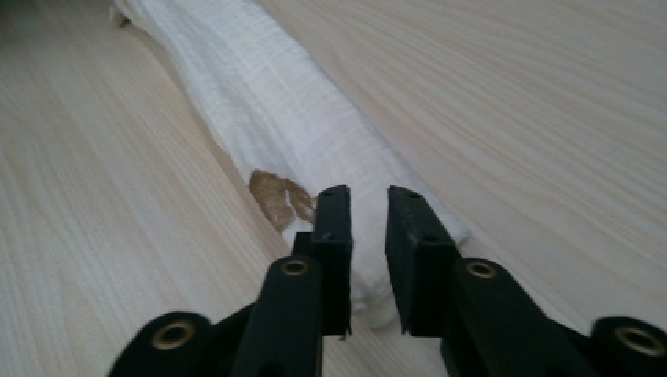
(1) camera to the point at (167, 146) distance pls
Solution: 19.5 centimeters.
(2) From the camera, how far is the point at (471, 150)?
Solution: 18.4 centimeters.
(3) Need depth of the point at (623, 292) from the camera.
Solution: 14.4 centimeters.
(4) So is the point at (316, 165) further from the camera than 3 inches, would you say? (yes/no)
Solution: Yes.
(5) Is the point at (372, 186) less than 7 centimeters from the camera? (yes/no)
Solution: No.
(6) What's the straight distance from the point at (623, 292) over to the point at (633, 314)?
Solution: 0.9 centimeters.
